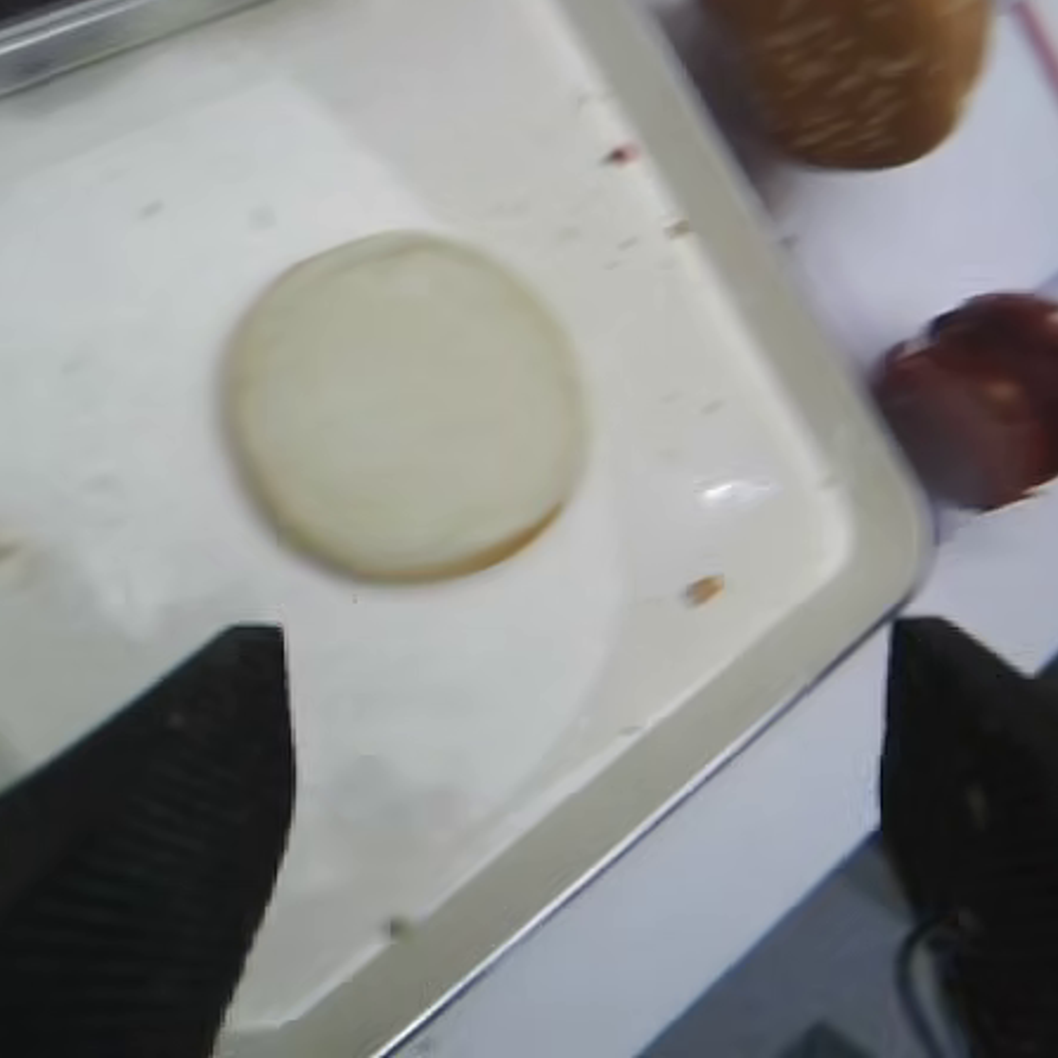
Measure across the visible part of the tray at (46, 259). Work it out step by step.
True size ~ 23.1 cm
Opposite edges: (106, 63), (579, 883)
Apparent size = sqrt((579 - 106)**2 + (883 - 63)**2) = 947 px
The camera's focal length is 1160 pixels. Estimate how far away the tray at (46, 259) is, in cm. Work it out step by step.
Depth = focal length * true size / apparent size = 1160 * 23.1 / 947 = 28.3 cm
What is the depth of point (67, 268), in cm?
27.3
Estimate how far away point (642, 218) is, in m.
0.346
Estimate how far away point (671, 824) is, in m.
0.328
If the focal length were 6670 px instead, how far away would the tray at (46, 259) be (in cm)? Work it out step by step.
Depth = focal length * true size / apparent size = 6670 * 23.1 / 947 = 162.7 cm
